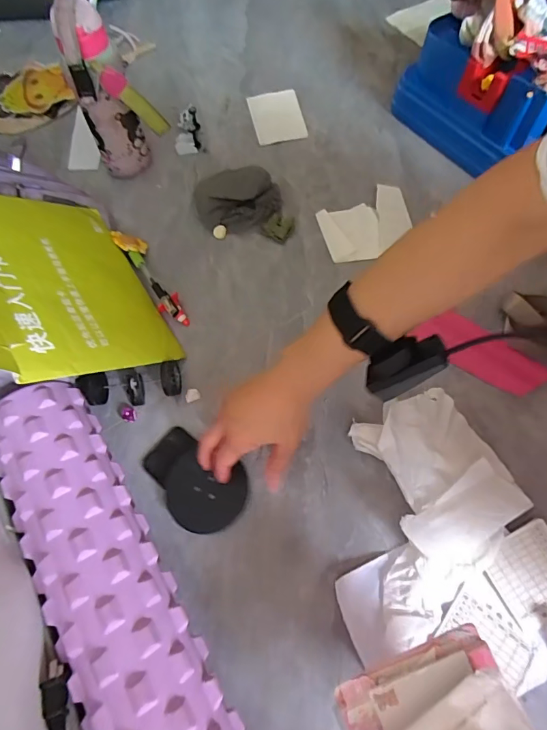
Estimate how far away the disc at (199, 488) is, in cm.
47.9
